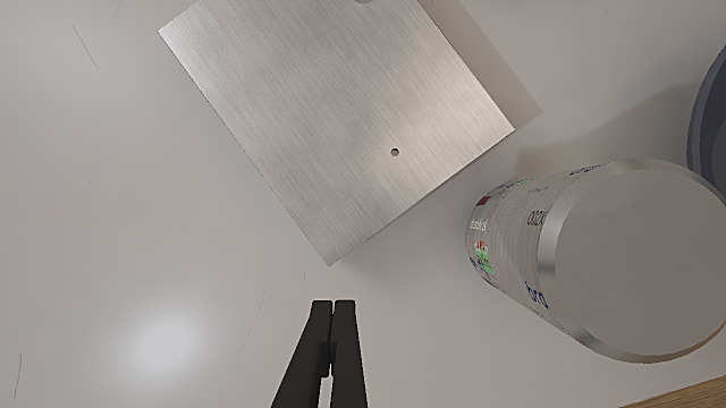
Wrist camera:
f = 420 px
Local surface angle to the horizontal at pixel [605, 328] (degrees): 0°
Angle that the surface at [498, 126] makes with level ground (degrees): 0°
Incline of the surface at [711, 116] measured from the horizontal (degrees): 42°
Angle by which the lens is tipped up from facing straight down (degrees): 2°
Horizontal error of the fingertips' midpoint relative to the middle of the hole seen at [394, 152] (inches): 2.5 inches
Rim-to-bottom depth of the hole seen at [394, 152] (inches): 0.3 inches
